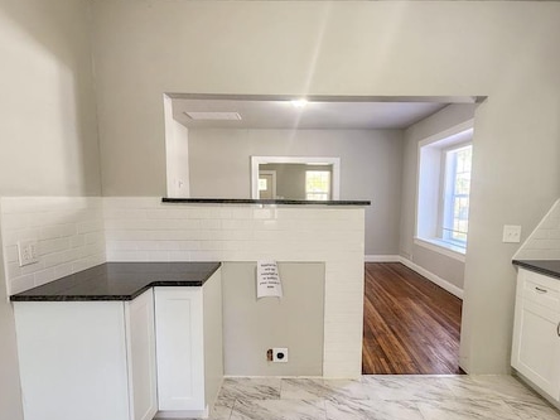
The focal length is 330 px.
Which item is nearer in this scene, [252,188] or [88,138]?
[88,138]

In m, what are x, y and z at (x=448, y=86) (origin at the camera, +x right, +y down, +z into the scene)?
(1.13, -0.81, 2.24)

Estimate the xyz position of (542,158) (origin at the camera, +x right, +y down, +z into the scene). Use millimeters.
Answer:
(1830, -351, 2252)

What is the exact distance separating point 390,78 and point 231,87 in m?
1.05

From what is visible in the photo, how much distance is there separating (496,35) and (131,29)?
2383mm

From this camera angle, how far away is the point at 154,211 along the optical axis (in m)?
2.35

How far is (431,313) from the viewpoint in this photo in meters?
3.61

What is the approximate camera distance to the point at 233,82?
229 centimetres

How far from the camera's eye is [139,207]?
2.36m

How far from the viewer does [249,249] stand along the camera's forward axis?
2.36 m

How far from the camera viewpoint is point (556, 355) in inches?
72.9

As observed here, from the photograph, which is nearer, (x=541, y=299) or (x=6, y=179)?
(x=6, y=179)

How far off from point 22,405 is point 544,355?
2.92 metres

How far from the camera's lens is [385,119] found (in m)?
5.31

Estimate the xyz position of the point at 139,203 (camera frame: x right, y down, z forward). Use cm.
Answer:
(-96, -3, 236)

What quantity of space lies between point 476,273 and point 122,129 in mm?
2669

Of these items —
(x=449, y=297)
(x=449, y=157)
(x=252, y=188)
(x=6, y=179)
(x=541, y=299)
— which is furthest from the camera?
(x=252, y=188)

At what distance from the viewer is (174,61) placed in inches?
91.0

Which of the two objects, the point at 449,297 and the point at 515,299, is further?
the point at 449,297

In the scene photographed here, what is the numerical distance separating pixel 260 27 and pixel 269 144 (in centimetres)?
386

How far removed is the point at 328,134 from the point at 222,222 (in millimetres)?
4325

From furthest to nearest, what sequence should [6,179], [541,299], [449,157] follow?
[449,157]
[541,299]
[6,179]

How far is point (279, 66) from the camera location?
7.47 feet
